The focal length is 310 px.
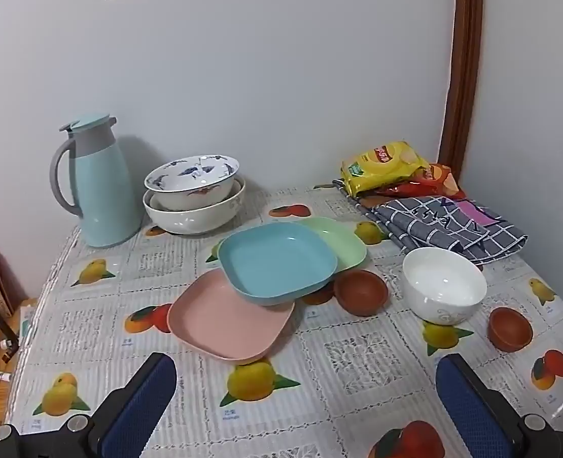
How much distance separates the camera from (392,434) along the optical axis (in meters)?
0.240

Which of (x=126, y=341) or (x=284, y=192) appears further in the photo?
(x=284, y=192)

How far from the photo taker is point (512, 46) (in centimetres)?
49.5

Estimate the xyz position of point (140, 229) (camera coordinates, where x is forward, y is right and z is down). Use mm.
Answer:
(579, -281, -5)

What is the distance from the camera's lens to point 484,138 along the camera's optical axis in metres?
0.668

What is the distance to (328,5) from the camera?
1.802 ft

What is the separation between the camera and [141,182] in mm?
635

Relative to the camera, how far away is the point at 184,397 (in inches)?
11.19

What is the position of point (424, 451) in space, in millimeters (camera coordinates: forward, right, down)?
(220, 136, 210)

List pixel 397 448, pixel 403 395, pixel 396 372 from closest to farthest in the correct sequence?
pixel 397 448 → pixel 403 395 → pixel 396 372

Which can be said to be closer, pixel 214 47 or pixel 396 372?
pixel 396 372

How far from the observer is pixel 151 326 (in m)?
0.368

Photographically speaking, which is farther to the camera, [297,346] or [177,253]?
[177,253]

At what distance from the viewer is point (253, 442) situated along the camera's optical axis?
0.793ft

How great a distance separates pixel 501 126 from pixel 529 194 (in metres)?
0.184

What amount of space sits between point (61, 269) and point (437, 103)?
3.129 feet

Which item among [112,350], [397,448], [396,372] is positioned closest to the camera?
[397,448]

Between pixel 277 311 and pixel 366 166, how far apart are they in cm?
39.8

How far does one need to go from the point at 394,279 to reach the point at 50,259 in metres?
0.784

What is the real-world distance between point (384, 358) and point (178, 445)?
24.6cm

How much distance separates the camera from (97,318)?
37.5cm

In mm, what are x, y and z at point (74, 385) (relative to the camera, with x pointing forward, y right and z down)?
(281, -257, 175)

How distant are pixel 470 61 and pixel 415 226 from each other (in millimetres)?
544
